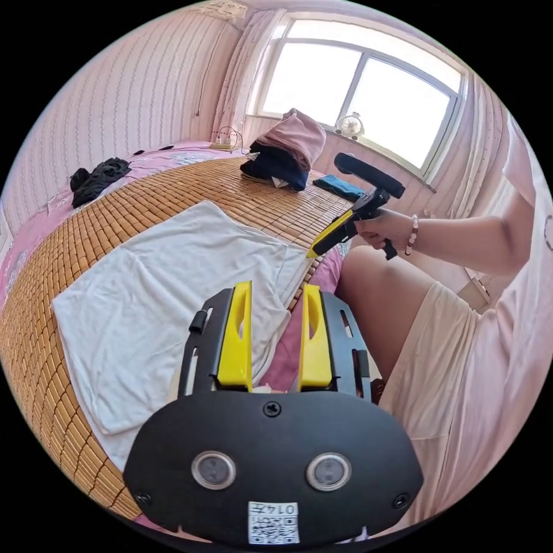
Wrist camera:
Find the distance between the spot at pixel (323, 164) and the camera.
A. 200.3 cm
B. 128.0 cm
B
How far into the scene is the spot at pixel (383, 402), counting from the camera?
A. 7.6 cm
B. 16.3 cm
B
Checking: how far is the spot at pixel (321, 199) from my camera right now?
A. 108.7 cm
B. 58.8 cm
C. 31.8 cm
B
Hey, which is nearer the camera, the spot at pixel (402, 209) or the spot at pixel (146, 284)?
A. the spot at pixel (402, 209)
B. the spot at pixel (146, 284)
B
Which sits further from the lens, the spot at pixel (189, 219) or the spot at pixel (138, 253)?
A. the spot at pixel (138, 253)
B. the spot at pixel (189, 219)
B
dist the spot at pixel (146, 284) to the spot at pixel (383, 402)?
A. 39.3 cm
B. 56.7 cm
A
